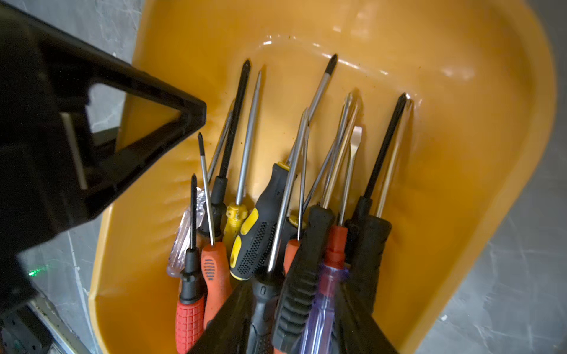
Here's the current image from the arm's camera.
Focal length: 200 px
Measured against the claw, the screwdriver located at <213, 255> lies left.
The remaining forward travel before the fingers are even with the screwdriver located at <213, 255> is 0.037 m.
